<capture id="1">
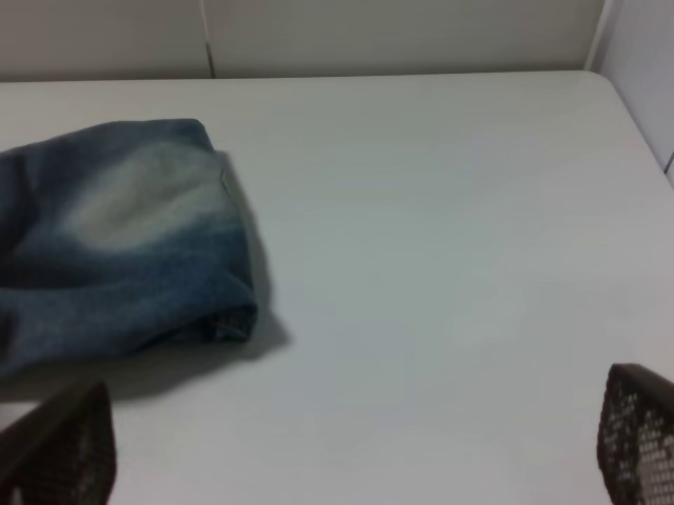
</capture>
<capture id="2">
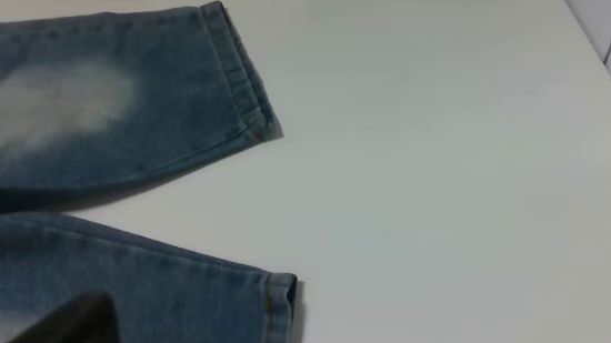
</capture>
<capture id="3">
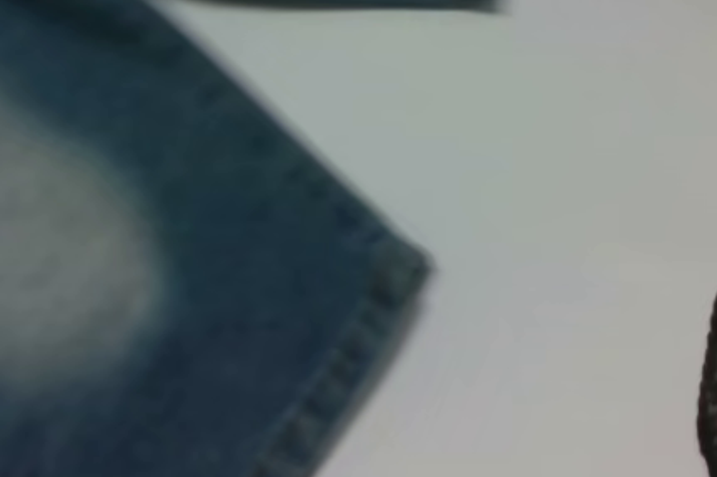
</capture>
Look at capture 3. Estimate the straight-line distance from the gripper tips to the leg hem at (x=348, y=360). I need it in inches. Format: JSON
{"value_in": 11.0}
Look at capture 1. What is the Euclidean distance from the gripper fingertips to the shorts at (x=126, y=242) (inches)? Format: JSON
{"value_in": 14.9}
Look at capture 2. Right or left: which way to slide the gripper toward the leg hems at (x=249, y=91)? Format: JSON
{"value": "left"}
